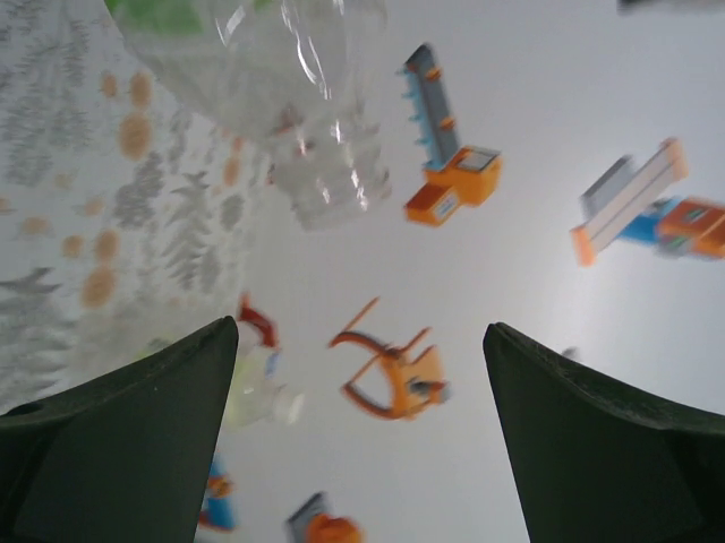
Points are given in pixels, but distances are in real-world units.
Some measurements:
Calculate the distance from the spot at (505,182) to the spot at (460,488). Roughly is fine.
=> They're about 51 cm apart.
Tell me the distance between the camera and the spot at (505,182). Roughly is fine.
=> I'd say 71 cm.
Checking: how far is the spot at (313,279) from my camera right now? Roughly is fine.
=> Looks like 77 cm.
Please tell me the depth of the spot at (650,194) as seen from the camera. Roughly is fine.
=> That's 67 cm.
what depth is the spot at (454,488) at
Roughly is fine.
=> 74 cm, roughly.
